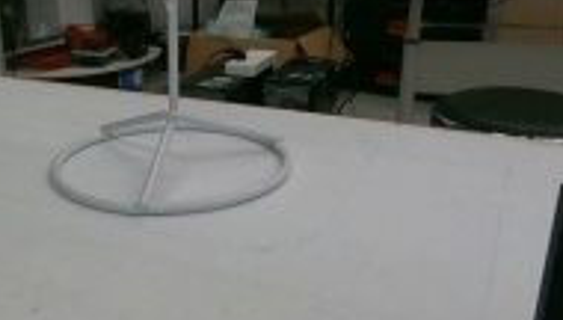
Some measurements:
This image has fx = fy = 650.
Pixel [368, 40] is how far from the camera? A rough figure will do. Use a full sentence.
=> Pixel [368, 40] sits 2.7 meters from the camera.
farther from camera: pixel [445, 294] or pixel [534, 34]? Use a full sentence.
=> When pixel [445, 294] and pixel [534, 34] are compared by camera distance, the farther is pixel [534, 34].
Looking at this photo, what's the depth of pixel [105, 45]? A rough figure will do. Use a full sentence.
=> The camera's distance to pixel [105, 45] comes out to 2.5 meters.
am i right that pixel [416, 256] is further from camera than pixel [531, 93]
=> no
